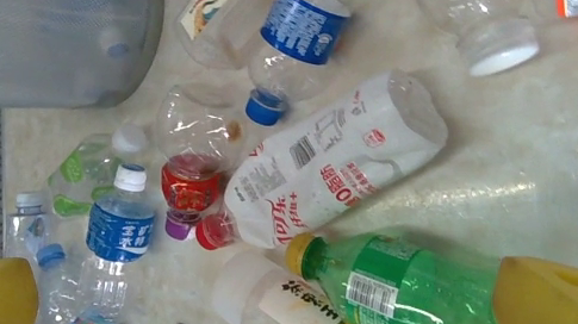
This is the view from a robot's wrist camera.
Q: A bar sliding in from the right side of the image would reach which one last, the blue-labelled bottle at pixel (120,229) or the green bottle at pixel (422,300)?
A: The blue-labelled bottle
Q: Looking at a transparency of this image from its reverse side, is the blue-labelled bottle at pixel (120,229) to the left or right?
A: Right
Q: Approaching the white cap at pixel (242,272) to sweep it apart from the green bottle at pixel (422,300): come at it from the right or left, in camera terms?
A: Right
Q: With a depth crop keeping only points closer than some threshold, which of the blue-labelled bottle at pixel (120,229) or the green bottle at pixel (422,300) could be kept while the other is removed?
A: The green bottle
